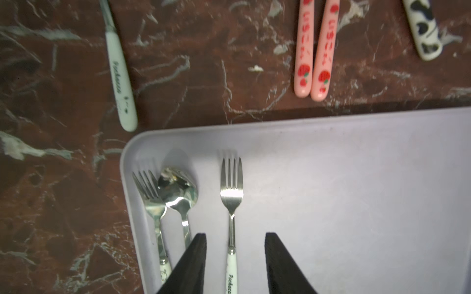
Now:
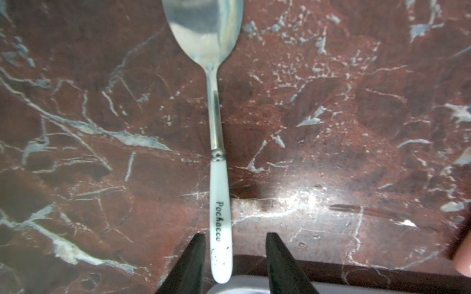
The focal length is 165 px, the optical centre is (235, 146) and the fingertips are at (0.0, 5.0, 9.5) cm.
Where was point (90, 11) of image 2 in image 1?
out of view
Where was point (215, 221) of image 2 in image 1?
[115, 78]
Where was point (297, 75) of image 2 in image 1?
out of view
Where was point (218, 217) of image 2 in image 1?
[116, 74]
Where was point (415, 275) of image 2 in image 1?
[279, 113]
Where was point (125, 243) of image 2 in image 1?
[60, 129]
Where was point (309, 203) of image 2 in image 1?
[186, 64]
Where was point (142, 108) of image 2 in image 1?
[56, 9]
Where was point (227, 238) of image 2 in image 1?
[125, 90]
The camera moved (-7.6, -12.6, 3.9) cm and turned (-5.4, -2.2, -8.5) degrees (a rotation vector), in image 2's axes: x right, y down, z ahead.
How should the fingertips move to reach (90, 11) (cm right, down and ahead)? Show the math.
Same point in image 1: out of view, so can't triangulate
Estimated depth ≈ 8.6 cm
Right of the camera ≈ -7.5 cm
Down from the camera ≈ -6.6 cm
From the fingertips = (right, down, depth) − fingertips = (-7.5, -6.6, 8.6) − (0.0, 5.0, 9.5) = (-7.5, -11.6, -0.9) cm
Is that point where the fingertips would close? no
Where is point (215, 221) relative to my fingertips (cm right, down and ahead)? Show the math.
Same point in image 1: (115, 78)
Lens distortion: small
Without the rotation = (115, 78) rotated by (5.4, 2.2, 8.5) degrees = (131, 44)
Shift in y = 44 − 221 = -177 px
Pixels from centre = 44 − 146 = -102 px
Depth = (focal length × move down − pixels from centre × move ahead) / shift = (165 × (-12.6) − (-102) × 3.9) / (-177) = (-2079 − (-397.8)) / (-177) = -1681.2 / (-177) = 9.5 cm
Right of the camera ≈ -1.1 cm
Down from the camera ≈ 4.1 cm
From the fingertips = (right, down, depth) − fingertips = (-1.1, 4.1, 9.5) − (0.0, 5.0, 9.5) = (-1.1, -0.9, 0.0) cm
Is that point where the fingertips would close? yes
